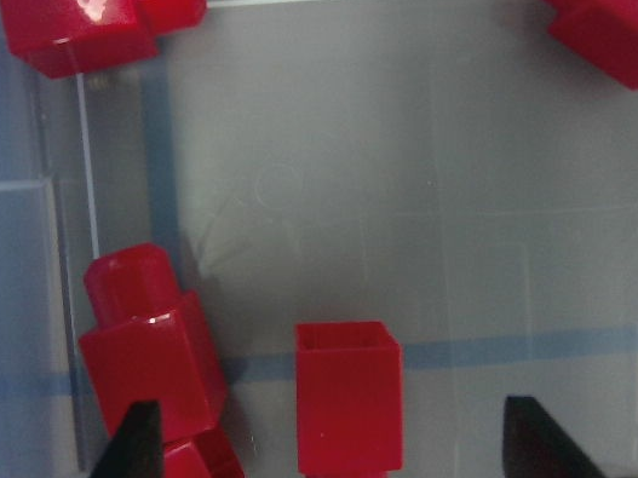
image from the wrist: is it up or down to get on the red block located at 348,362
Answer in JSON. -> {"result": "up"}
